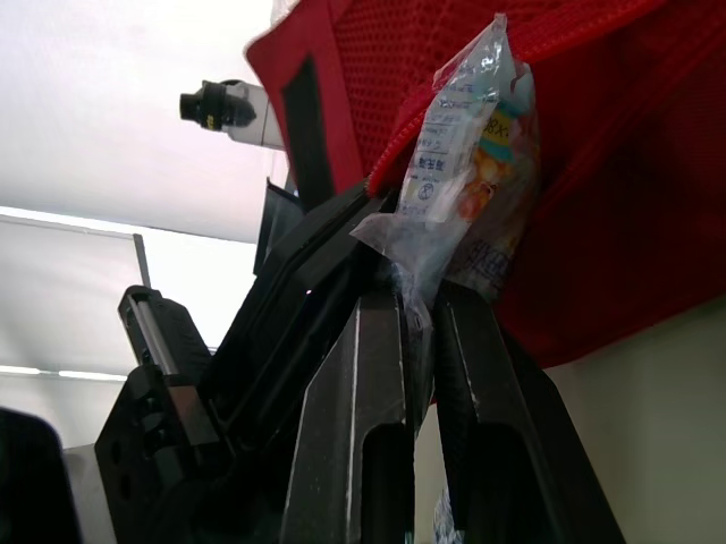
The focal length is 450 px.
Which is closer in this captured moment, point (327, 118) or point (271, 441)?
point (271, 441)

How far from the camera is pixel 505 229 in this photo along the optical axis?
92mm

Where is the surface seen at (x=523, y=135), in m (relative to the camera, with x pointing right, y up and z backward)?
(0.030, 0.026, -0.084)

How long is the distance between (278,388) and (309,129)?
133 mm

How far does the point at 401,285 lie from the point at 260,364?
41mm

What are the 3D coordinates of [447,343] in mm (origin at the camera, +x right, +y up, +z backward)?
(13, -12, -71)

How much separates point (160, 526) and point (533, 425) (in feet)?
0.282

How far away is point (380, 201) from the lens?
0.099 meters

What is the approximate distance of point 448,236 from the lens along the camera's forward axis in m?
0.078

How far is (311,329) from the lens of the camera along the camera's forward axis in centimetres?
9.5

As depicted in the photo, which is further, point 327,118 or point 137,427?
point 327,118

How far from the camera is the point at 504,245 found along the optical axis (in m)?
0.093

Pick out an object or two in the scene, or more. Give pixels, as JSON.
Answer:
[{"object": "clear packet", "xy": [465, 147]}]

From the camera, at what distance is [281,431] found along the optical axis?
0.101 metres

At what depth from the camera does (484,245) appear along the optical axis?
0.091m

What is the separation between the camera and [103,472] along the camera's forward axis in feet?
0.369

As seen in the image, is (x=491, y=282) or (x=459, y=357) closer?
(x=459, y=357)

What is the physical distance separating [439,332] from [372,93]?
0.120 metres
